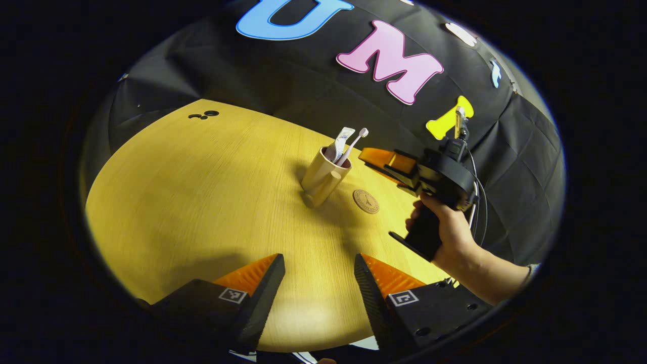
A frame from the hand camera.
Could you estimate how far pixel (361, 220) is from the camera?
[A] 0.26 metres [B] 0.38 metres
[B]

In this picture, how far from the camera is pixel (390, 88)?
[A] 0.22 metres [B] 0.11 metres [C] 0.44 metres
[C]

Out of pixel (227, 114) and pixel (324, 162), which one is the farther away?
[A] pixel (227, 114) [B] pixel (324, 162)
[A]

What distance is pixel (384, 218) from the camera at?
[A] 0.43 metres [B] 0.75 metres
[A]

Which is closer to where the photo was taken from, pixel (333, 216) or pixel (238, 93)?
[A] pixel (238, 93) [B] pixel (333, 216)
[B]

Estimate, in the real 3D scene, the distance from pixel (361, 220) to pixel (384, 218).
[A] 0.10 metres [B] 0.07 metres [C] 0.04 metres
[A]

